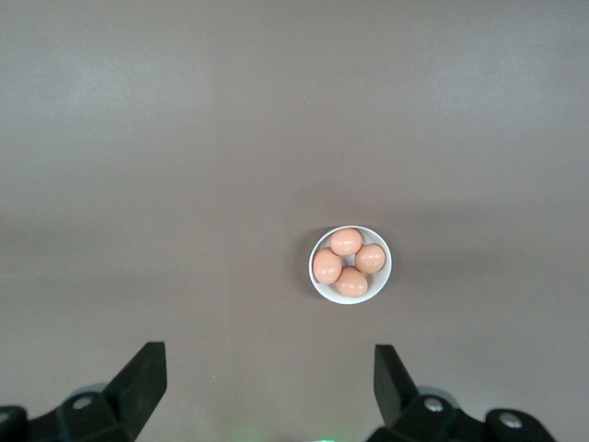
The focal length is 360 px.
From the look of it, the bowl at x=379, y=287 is 51.8 centimetres from the camera.
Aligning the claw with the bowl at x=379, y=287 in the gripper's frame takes 13.5 centimetres to the right and 7.6 centimetres down.
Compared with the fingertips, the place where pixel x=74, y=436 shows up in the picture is lower.
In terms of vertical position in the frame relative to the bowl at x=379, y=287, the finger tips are further down.
